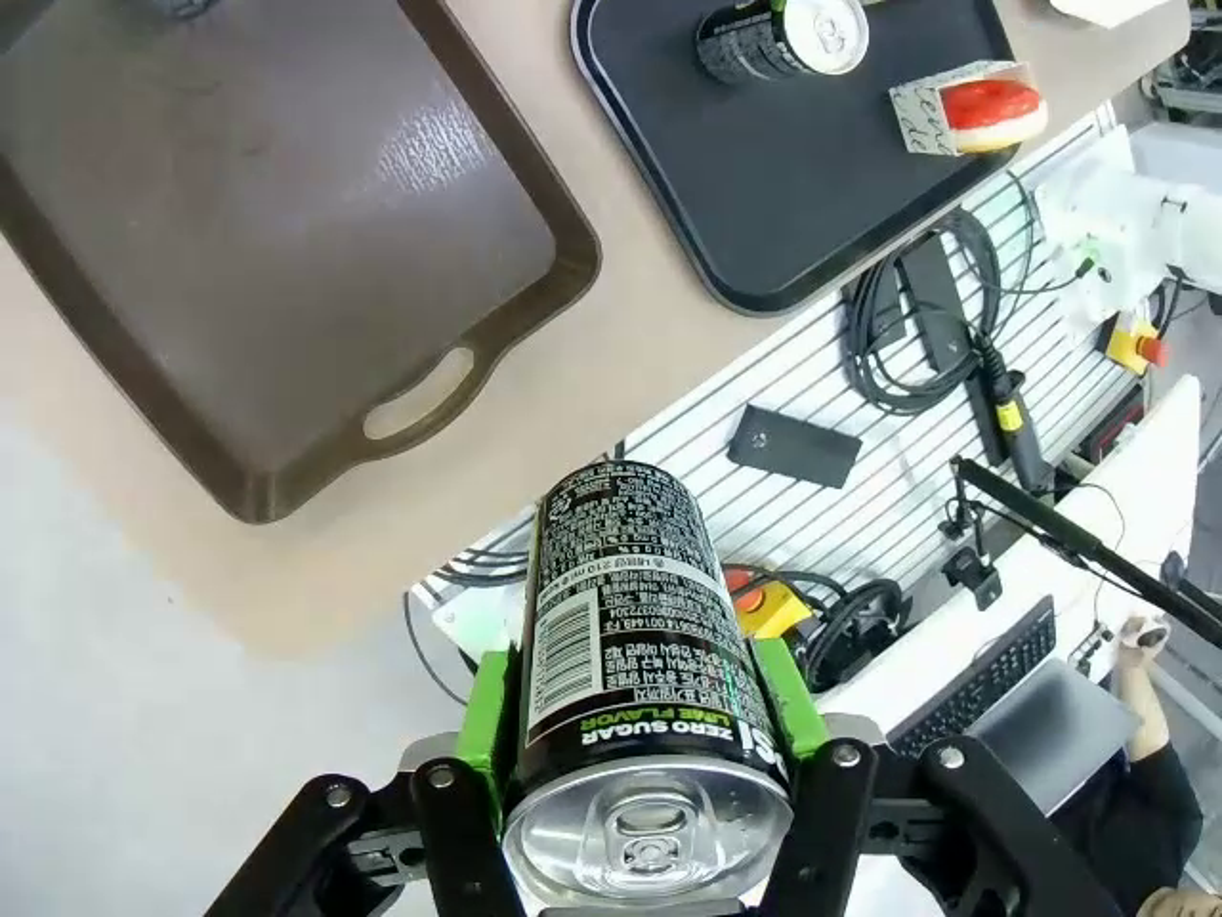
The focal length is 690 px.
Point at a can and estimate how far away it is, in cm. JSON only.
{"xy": [652, 778], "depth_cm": 9.9}
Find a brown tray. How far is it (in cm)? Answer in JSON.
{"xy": [273, 205], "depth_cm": 34.9}
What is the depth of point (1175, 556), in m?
1.026
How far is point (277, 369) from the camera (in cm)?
39.0
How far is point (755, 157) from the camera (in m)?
0.424
